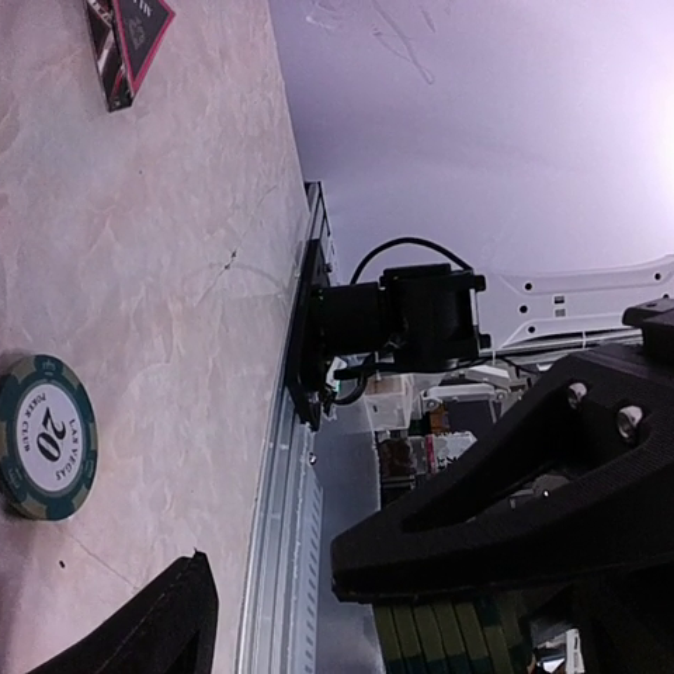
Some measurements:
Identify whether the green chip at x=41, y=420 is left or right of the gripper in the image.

left

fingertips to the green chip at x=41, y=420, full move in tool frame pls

left 82 mm, up 28 mm, forward 15 mm

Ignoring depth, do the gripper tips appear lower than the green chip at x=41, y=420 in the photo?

yes

